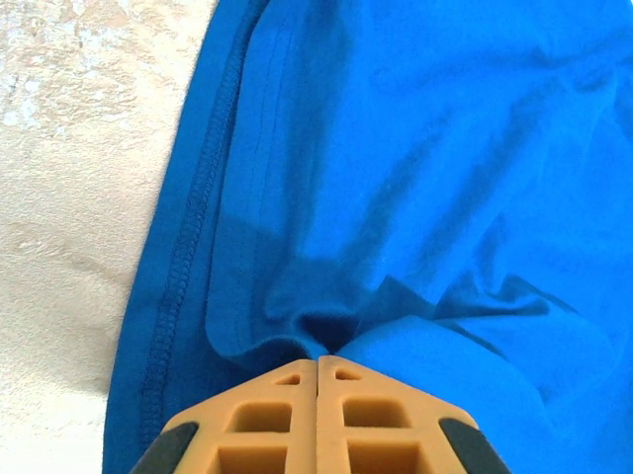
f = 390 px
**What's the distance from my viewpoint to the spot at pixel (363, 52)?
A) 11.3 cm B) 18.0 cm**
B) 18.0 cm

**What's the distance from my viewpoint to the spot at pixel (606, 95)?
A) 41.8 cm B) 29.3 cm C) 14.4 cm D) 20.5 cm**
B) 29.3 cm

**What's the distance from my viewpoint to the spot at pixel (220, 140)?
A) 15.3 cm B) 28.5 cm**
A) 15.3 cm

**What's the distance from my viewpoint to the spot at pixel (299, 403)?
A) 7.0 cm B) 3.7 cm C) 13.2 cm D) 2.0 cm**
A) 7.0 cm

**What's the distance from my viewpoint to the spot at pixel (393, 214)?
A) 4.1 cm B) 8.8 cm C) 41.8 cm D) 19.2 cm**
D) 19.2 cm

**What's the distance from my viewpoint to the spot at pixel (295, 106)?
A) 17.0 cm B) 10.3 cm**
A) 17.0 cm

